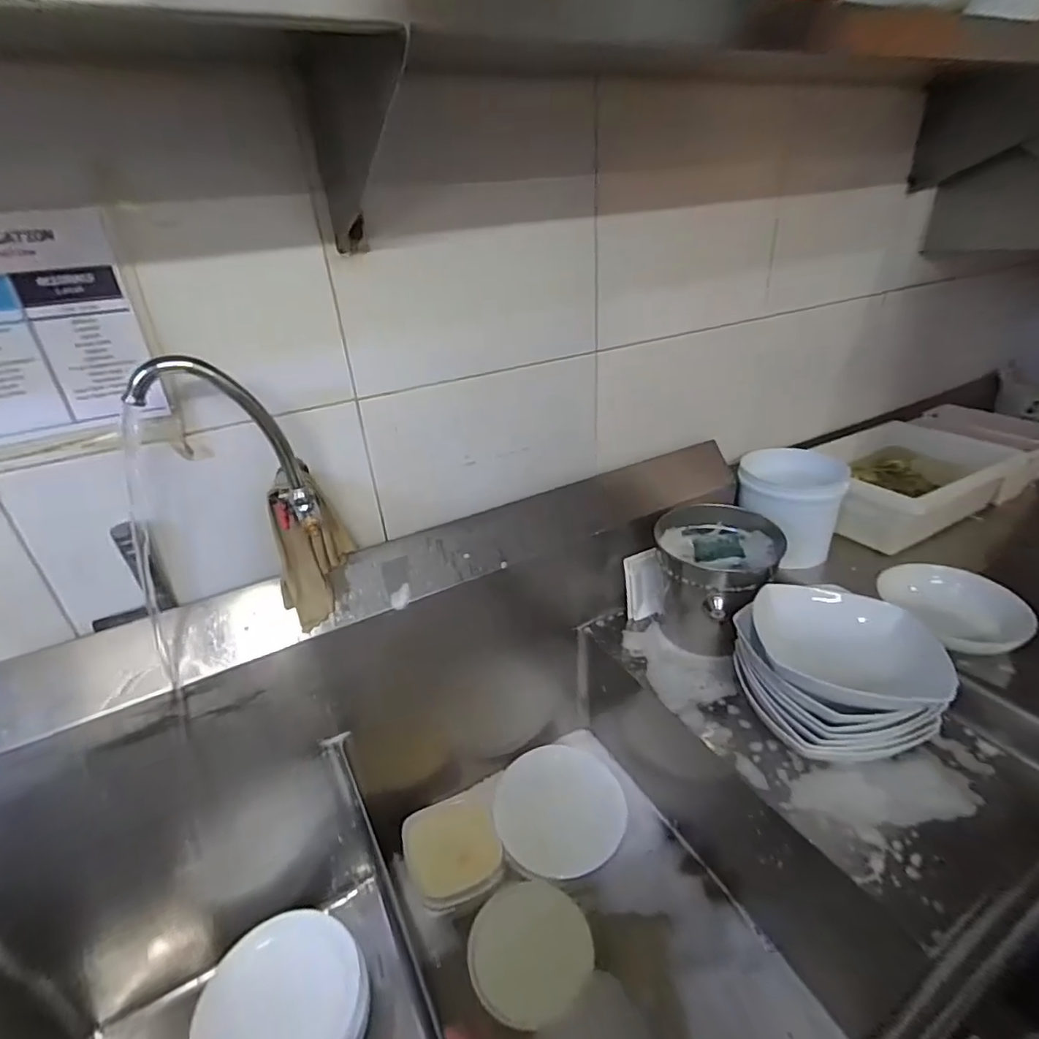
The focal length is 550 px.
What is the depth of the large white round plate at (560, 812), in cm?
95.5
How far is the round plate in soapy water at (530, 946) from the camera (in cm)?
80.6
